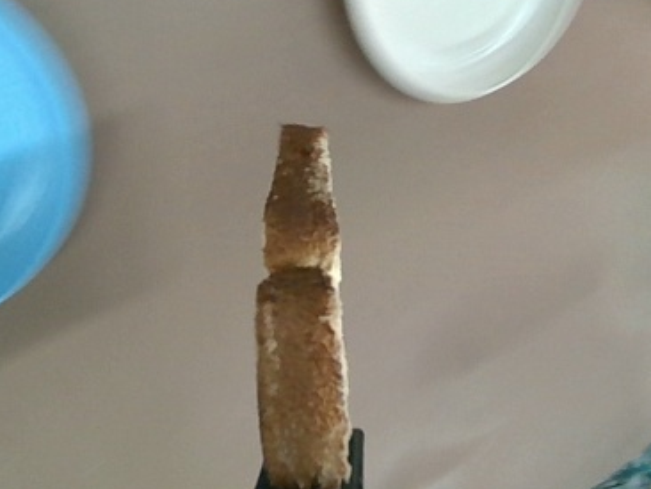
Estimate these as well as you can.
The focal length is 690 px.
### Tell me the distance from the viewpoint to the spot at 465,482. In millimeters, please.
732mm

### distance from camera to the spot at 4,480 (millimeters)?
455mm

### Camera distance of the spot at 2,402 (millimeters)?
432mm

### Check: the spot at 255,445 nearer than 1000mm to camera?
yes

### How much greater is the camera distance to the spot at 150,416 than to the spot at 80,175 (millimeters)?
112mm

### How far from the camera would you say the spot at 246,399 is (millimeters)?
530mm

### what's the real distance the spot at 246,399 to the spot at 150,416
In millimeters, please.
73mm

